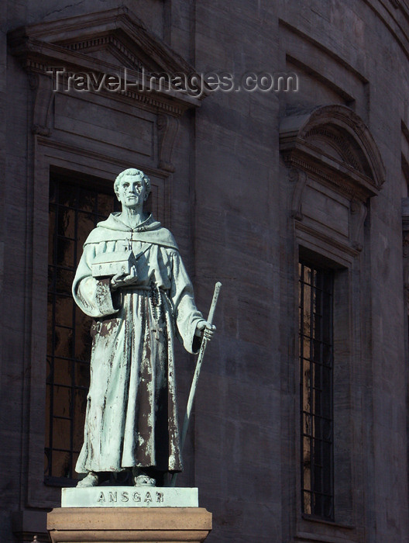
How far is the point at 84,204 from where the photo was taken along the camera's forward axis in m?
19.9

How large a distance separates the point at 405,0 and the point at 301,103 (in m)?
5.28

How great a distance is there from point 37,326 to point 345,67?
994 centimetres

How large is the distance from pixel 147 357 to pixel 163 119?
8743 millimetres

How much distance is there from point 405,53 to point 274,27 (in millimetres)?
6079

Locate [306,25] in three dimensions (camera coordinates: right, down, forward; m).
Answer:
(1.69, -4.08, 24.50)

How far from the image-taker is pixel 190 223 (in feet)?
68.3

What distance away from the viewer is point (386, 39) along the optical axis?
27.6m

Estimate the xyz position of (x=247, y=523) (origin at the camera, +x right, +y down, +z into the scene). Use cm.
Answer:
(61, 354, 2078)

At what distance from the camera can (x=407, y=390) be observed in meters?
27.6

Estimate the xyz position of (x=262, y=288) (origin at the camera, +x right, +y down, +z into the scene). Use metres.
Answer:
(0.87, 0.25, 21.95)

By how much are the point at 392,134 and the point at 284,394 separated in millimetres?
7182

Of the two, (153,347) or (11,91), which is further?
(11,91)

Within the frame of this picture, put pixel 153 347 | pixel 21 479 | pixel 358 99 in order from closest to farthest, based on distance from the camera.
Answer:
pixel 153 347, pixel 21 479, pixel 358 99

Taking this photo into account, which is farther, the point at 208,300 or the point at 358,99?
the point at 358,99

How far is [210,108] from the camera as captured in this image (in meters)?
21.5

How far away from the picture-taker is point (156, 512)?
11727mm

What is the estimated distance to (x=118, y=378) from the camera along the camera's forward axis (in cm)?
1230

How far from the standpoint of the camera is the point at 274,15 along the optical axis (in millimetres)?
23531

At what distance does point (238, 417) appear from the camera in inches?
824

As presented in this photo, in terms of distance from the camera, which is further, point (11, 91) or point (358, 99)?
point (358, 99)

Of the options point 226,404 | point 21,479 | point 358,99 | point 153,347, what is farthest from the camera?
point 358,99

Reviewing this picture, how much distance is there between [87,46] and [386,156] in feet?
29.6
